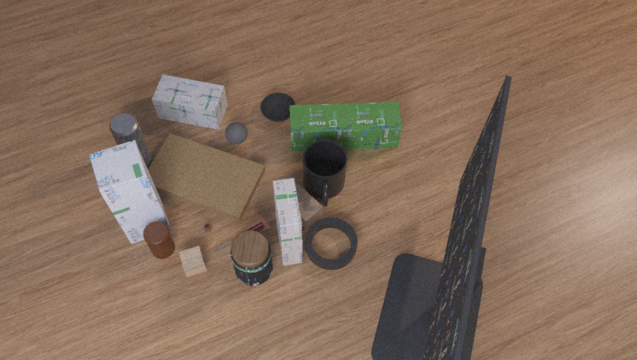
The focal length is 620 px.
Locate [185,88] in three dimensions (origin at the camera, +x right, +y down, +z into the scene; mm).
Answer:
(-275, -189, 1286)

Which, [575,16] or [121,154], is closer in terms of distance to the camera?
[121,154]

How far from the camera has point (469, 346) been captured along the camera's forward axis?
42.99 inches

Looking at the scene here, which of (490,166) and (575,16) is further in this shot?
(575,16)

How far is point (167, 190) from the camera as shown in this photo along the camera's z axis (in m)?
1.221

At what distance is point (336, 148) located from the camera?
3.994ft

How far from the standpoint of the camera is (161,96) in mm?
1275

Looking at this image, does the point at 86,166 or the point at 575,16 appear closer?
the point at 86,166

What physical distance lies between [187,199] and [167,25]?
48.4cm

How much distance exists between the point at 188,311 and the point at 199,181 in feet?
0.849

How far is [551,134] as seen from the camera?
1330 mm

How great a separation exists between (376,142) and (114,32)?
0.674 m

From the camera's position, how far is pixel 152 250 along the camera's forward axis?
114.3 cm

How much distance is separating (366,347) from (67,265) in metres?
0.576

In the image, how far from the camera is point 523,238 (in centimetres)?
120.8

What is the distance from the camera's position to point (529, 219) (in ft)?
4.031

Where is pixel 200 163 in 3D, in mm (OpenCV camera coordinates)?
(-239, -34, 1253)
